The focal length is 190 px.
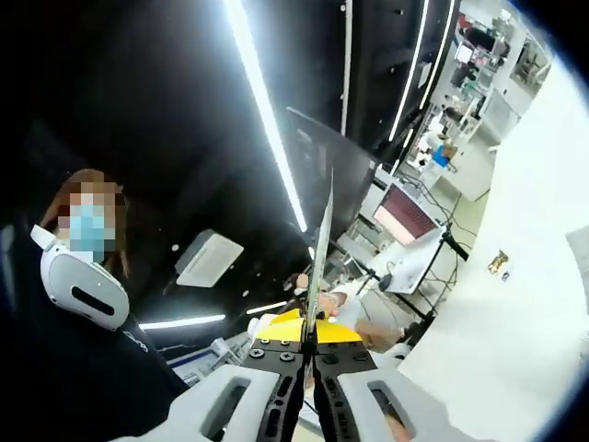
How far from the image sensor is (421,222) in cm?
60.8

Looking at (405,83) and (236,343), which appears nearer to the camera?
(405,83)

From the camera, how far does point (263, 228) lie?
3.792 m

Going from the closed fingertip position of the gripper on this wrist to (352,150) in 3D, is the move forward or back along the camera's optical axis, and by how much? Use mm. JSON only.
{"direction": "forward", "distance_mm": 389}

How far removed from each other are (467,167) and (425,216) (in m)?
2.294

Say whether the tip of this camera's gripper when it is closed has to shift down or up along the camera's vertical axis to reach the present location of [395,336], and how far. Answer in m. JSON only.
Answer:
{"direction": "down", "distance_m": 0.919}

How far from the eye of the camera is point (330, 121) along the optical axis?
3.066 m

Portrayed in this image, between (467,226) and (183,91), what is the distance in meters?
3.705

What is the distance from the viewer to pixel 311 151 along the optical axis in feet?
2.310

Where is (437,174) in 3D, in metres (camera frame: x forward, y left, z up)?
(2.609, -2.176, 0.919)

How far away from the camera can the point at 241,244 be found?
357.5 cm

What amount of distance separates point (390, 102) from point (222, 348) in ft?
27.139

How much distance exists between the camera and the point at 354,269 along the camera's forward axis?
1.536 meters

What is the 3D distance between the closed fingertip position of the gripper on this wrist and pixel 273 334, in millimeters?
53

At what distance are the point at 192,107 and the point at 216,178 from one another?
100.5cm

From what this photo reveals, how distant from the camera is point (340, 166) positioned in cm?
63.5

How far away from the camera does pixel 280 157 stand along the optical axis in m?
2.389

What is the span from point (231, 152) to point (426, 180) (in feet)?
10.548

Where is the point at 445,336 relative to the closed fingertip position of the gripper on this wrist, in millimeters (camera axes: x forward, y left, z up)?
(207, -333, -209)

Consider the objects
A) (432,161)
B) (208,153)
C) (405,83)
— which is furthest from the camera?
(405,83)

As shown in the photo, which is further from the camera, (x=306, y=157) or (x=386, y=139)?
(x=386, y=139)

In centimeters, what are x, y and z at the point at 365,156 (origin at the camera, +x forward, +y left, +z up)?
(49.5, -16.4, 20.4)

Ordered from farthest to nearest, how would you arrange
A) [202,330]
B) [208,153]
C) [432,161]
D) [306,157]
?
[202,330] > [432,161] > [208,153] > [306,157]

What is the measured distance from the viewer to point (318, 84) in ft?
7.370

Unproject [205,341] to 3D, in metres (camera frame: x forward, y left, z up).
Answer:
(4.972, 3.300, -3.644)

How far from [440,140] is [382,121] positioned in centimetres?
157.1

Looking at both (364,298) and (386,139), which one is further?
(386,139)
